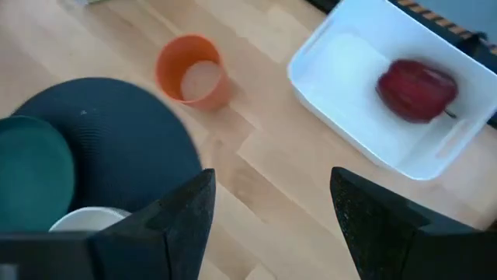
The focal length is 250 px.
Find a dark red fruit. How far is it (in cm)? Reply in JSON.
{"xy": [416, 89], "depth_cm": 28.8}
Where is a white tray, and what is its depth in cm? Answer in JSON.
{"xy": [404, 148], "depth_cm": 33.8}
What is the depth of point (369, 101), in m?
0.348
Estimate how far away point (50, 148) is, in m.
0.393
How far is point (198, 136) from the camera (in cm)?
38.0
